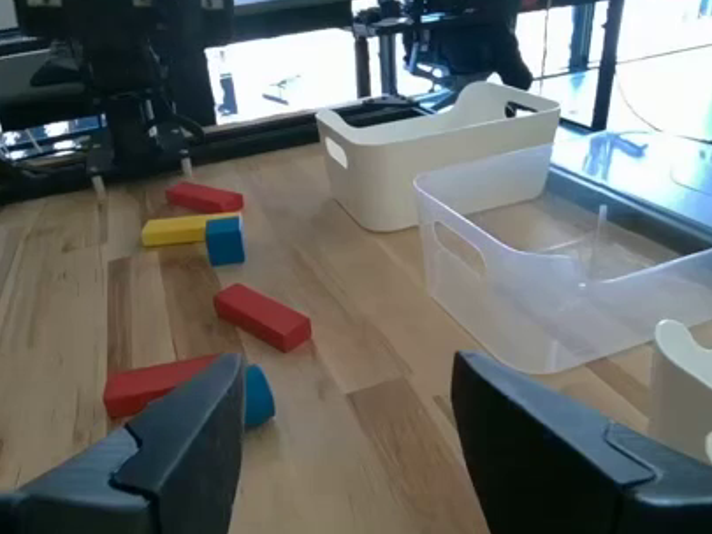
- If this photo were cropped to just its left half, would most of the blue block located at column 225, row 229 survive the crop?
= yes
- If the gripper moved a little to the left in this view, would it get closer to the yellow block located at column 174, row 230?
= yes
